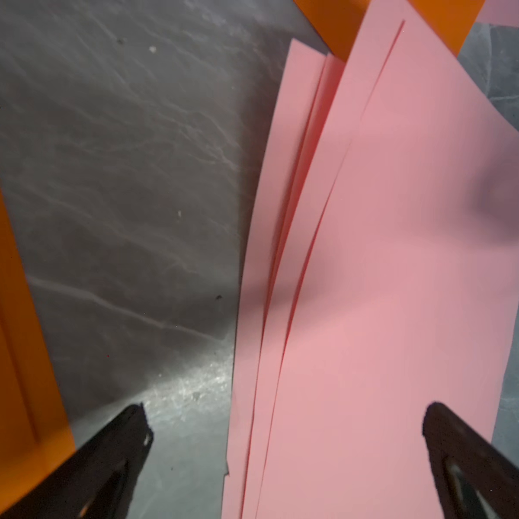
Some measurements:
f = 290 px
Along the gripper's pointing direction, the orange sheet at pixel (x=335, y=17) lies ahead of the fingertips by 3.8 inches.
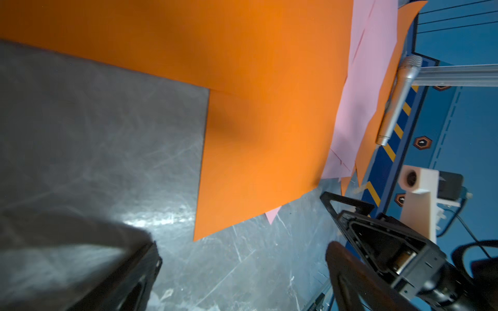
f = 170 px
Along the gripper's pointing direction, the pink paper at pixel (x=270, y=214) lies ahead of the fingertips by 2.8 inches.
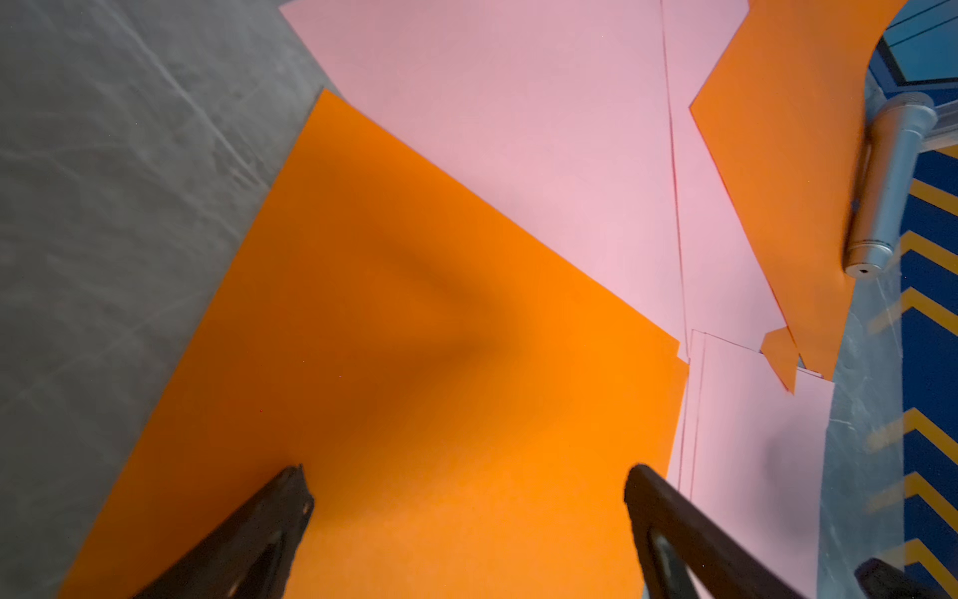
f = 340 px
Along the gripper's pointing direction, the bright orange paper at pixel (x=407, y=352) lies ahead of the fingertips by 1.3 inches.
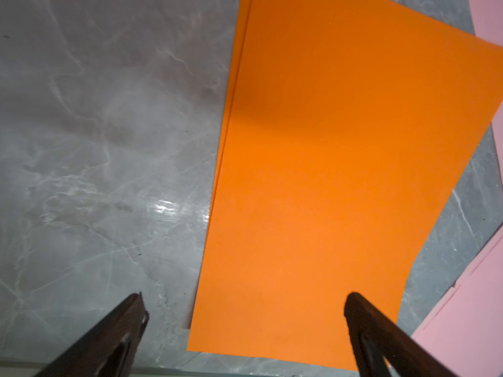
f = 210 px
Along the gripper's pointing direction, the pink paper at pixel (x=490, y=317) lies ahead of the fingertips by 4.3 inches.
